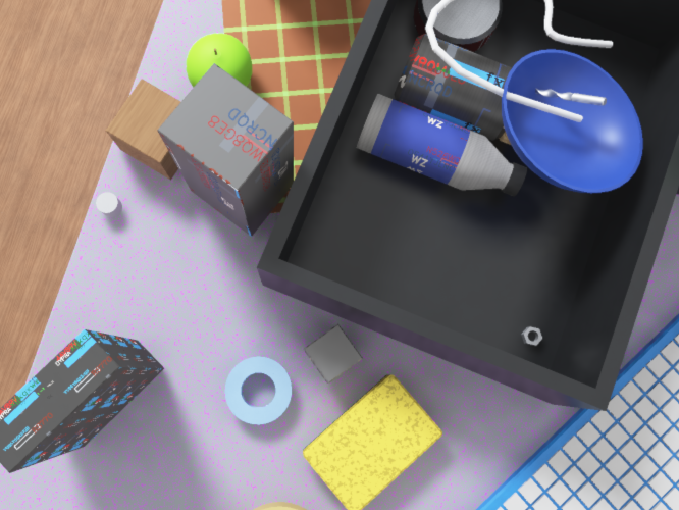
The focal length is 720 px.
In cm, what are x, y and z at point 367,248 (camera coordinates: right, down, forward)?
(2.7, -0.7, 70.6)

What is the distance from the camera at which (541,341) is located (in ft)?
2.31

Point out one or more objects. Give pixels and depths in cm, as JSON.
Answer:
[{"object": "jar", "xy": [453, 91], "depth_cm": 66.5}, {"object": "box", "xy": [231, 148], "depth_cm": 52.8}, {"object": "block", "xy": [332, 353], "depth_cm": 65.4}]

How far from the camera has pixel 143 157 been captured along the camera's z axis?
0.68 m

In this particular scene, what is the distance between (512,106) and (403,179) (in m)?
0.13

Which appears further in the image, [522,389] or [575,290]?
[575,290]

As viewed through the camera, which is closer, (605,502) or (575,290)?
(605,502)

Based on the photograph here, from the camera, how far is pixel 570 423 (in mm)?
683

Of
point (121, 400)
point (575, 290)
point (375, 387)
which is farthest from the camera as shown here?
point (575, 290)

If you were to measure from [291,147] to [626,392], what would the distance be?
0.39 meters

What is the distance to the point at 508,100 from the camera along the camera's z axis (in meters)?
0.64

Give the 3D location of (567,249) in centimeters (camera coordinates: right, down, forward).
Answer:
(22.5, -0.6, 71.9)

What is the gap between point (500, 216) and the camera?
720 millimetres

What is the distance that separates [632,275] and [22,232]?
1415 mm

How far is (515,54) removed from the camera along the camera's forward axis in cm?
74.9

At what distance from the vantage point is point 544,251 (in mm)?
717

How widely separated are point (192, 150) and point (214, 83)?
5.5 cm

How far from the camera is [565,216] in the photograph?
2.377 feet
